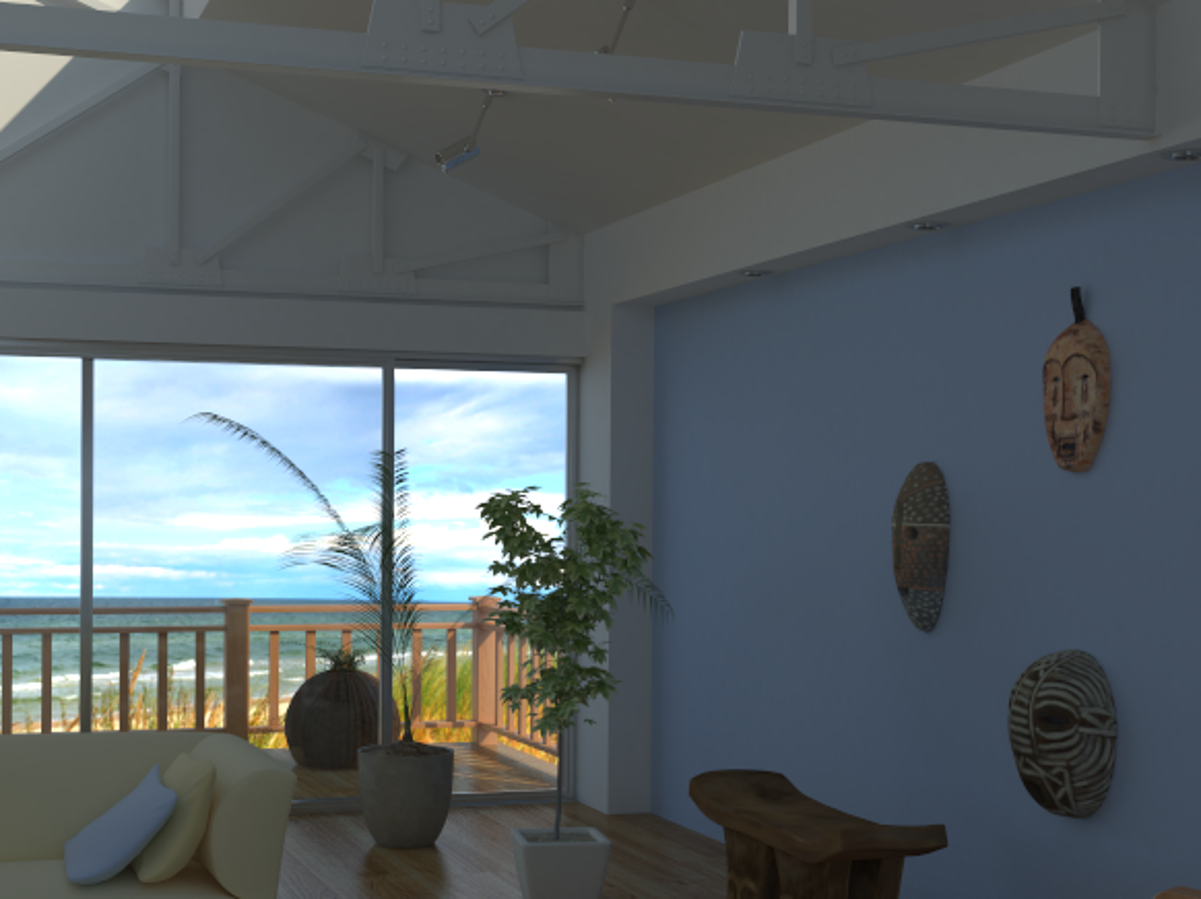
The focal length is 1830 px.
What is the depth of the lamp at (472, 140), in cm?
678.4
